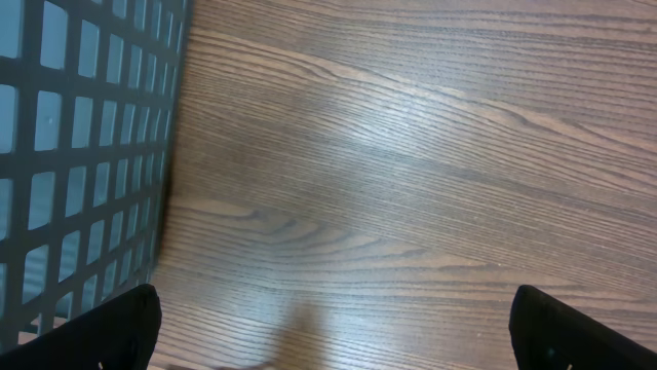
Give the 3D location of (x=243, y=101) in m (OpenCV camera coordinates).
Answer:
(-0.086, -0.084, 0.330)

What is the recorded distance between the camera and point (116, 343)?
0.255 feet

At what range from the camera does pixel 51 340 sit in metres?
0.064

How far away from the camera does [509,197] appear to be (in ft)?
1.135

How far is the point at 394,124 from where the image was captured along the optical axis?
33.4cm

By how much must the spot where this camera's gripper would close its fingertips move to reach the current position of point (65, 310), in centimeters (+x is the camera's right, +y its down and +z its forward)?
(-14.8, 3.6, 8.9)

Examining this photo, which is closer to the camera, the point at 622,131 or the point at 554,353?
the point at 554,353

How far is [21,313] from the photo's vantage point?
0.152 m

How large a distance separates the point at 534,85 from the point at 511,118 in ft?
0.125

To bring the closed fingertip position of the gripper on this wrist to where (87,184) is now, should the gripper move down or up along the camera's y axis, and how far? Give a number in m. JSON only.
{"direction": "up", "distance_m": 0.035}

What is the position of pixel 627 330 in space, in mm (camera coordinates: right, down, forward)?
(333, 162, 370)

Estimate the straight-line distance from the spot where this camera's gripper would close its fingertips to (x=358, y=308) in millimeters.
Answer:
289

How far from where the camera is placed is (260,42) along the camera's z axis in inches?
12.66

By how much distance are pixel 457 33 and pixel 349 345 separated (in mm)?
345

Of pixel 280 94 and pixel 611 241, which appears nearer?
pixel 280 94

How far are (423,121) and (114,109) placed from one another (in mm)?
262

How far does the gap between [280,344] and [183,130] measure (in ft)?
0.832

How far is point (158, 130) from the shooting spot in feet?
0.905

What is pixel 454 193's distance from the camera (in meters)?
0.345

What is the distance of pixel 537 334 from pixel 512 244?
0.315 meters

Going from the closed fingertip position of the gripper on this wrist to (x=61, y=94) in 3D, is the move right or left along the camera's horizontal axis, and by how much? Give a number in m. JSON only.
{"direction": "left", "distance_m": 0.124}

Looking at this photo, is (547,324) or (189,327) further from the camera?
(189,327)

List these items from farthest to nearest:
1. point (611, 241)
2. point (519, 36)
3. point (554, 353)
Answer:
point (611, 241) > point (519, 36) > point (554, 353)

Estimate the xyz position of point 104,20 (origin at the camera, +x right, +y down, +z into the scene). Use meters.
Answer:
(-0.119, -0.088, 0.174)

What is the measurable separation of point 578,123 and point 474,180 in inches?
4.65

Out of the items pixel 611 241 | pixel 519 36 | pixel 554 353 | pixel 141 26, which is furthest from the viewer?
pixel 611 241

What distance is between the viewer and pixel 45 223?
0.516ft
